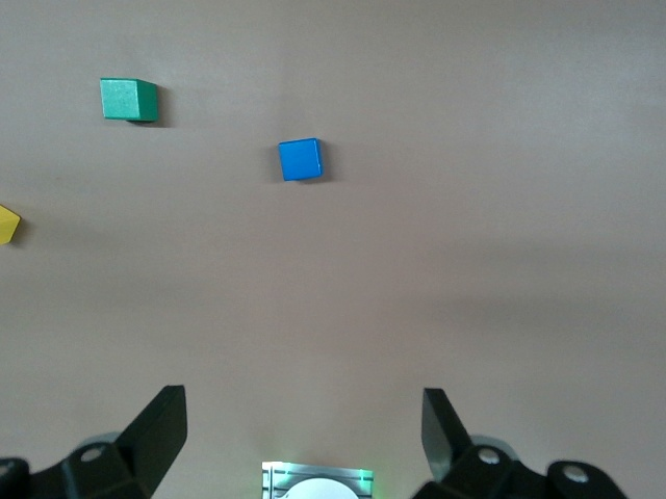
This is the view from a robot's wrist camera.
How far does the surface at 639,92 lie from the point of view of this shot?
52.5 cm

What's the z-distance of the surface at 321,180 from the camera?
57.4 cm

How far does the camera sit from the surface at 440,171?
56.3 cm

Work out how far the surface at 76,372 is from the surface at 335,181.
54.4 cm

What's the distance from my viewpoint to the surface at 76,372?
67.5 cm

Depth of the surface at 479,352 from the viewer?
63.2 cm

Report the depth value at the surface at 335,181.
57.4 cm

How far away from the viewer does the surface at 597,436 sit?
66.1 cm

